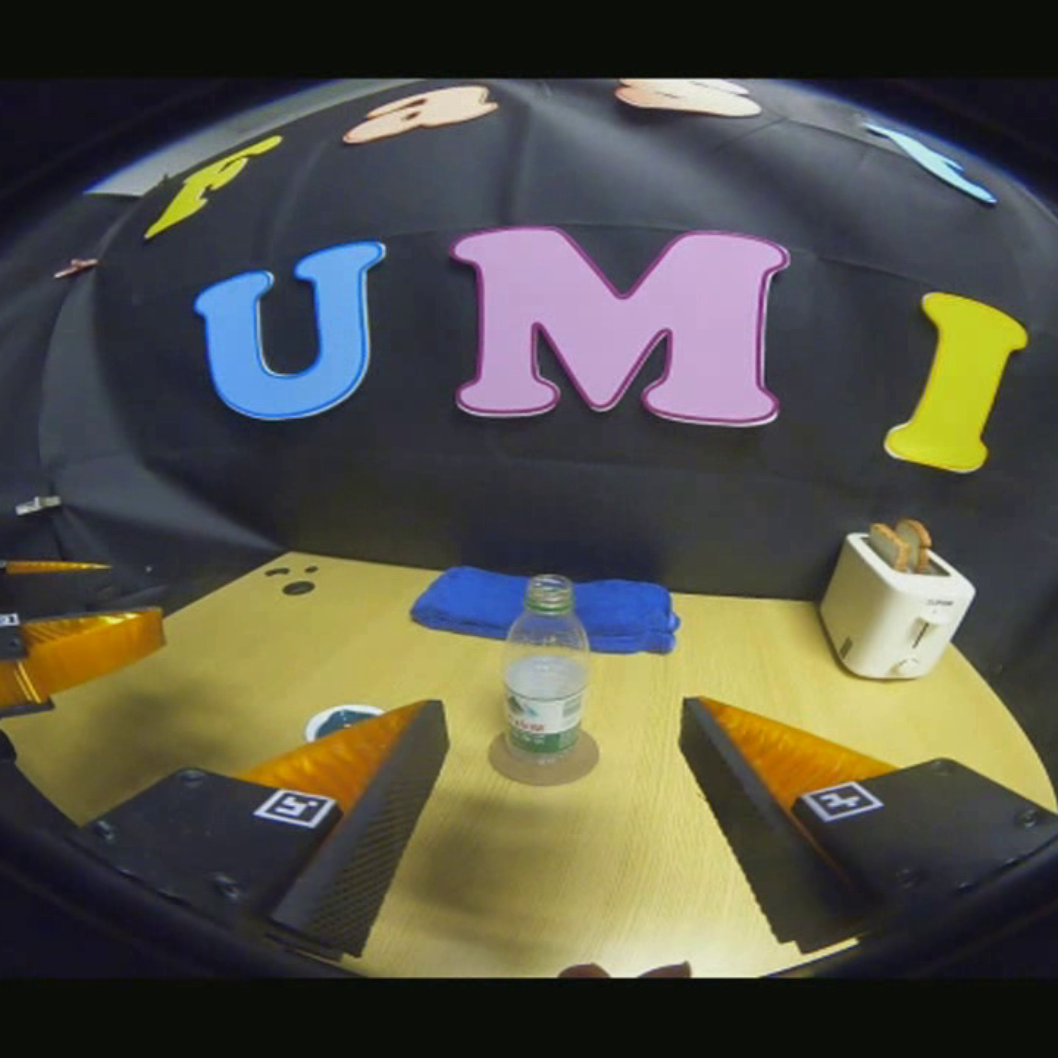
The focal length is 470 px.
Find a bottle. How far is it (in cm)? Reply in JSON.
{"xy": [545, 684], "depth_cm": 31.5}
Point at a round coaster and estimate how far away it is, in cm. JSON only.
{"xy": [542, 760], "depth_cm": 37.2}
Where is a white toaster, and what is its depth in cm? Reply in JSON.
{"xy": [897, 612], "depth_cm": 44.0}
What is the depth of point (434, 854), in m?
0.273
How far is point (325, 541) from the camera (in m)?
0.713
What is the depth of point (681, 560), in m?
0.665
